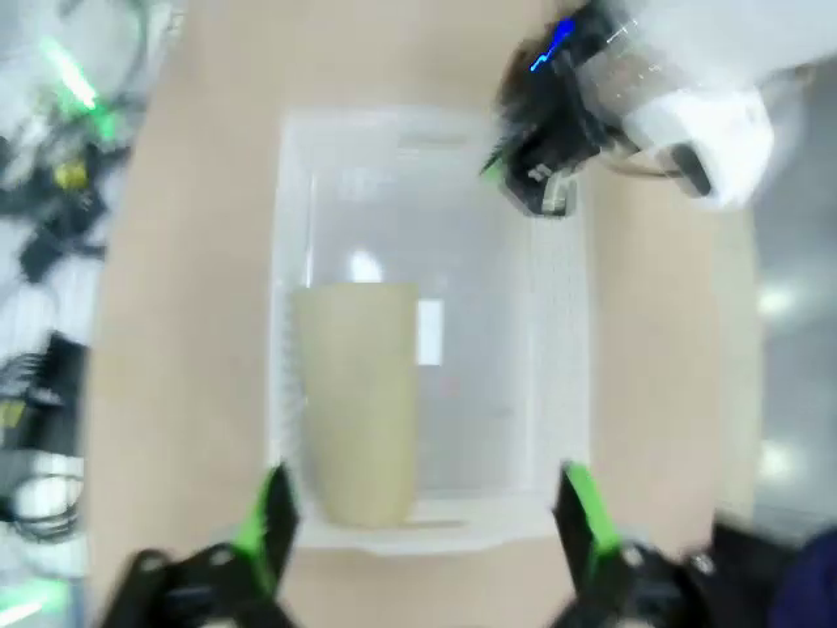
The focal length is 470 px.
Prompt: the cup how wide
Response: Close to 7.1 cm.

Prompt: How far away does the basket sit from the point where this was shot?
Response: The camera is 39.4 cm from the basket.

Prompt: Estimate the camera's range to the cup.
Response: Maybe 27.7 cm.

